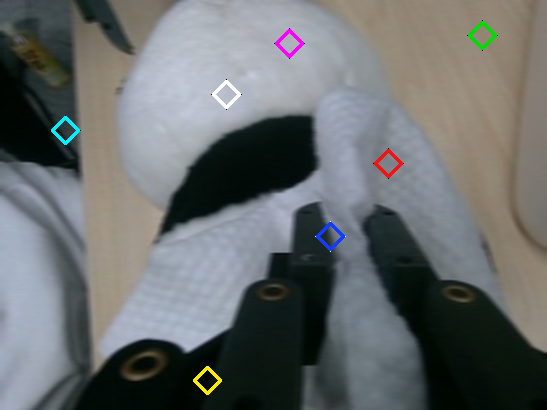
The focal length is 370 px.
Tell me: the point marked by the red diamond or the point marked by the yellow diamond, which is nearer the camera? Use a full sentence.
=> Between the point marked by the red diamond and the point marked by the yellow diamond, the one closer to the camera is the point marked by the yellow diamond.
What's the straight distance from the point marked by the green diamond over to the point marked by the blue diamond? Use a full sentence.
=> The segment joining the point marked by the green diamond and the point marked by the blue diamond has a length of 27.5 cm.
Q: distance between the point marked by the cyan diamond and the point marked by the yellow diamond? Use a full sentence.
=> The distance separating the point marked by the cyan diamond and the point marked by the yellow diamond is roughly 125.3 cm.
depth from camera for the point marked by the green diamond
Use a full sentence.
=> The camera is separated from the point marked by the green diamond by 27.5 cm.
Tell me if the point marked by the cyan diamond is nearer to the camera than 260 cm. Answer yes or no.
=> yes
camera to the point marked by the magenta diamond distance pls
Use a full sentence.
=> The scene depth at the point marked by the magenta diamond is 15.4 cm.
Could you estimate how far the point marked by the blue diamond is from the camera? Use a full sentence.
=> Looking through the camera, the point marked by the blue diamond is about 9.3 cm away.
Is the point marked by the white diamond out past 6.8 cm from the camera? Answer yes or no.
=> yes
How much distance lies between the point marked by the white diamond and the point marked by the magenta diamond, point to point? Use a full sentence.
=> Between the point marked by the white diamond and the point marked by the magenta diamond, the distance is 3.5 cm.
